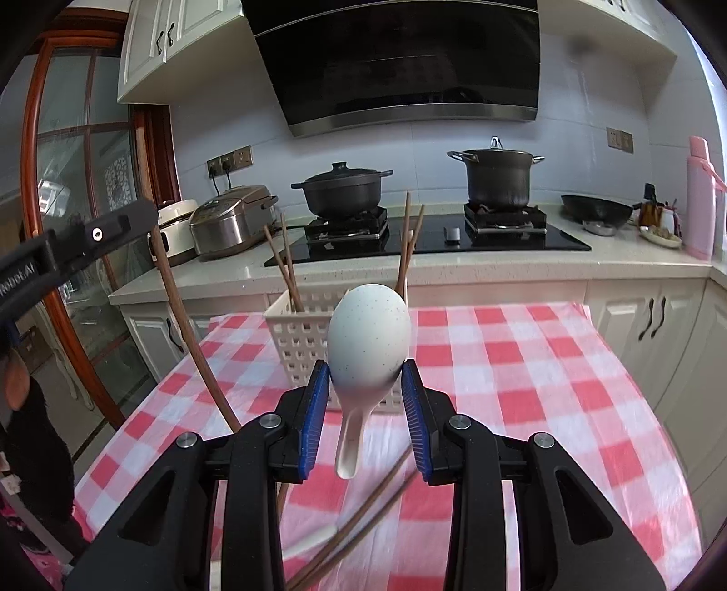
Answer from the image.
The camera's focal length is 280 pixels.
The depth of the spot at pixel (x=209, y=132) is 987 millimeters.
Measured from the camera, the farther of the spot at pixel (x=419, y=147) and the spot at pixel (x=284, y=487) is the spot at pixel (x=419, y=147).
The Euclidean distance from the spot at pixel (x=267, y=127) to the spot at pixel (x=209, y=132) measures 331 millimeters.
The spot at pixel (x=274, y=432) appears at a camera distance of 72 millimeters.
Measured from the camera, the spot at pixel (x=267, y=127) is 956 millimeters away.
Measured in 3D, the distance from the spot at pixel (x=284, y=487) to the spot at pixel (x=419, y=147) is 1061 millimeters.
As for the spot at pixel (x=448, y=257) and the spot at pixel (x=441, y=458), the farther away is the spot at pixel (x=448, y=257).
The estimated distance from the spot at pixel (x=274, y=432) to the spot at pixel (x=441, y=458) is 48 millimeters.
